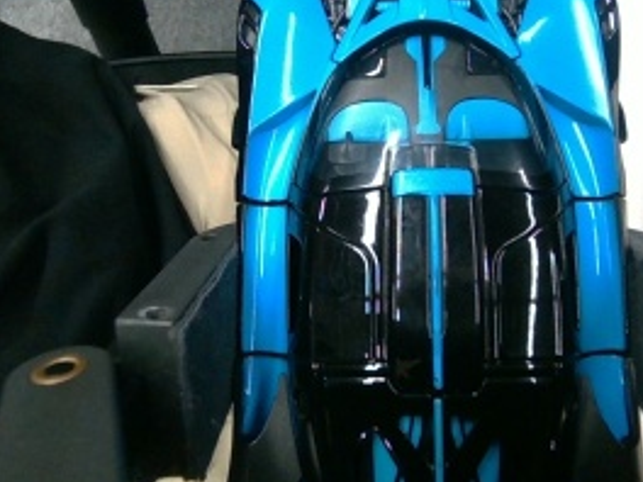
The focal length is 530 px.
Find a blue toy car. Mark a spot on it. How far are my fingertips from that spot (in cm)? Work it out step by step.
Where the fingertips would meet: pixel (416, 247), depth ≈ 11.2 cm
Blue toy car: pixel (429, 130), depth ≈ 8.4 cm
Forward = object depth − fingertip depth = 8.4 − 11.2 = -2.8 cm
Right of the fingertips ≈ 0.0 cm
Down from the fingertips ≈ -2.0 cm
Straight-line distance = √(forward² + right² + down²) = √((-2.8)² + 0.0² + (-2.0)²) = 3.4 cm
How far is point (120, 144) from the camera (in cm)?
35.4
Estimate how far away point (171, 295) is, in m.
0.071
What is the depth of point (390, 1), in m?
0.088
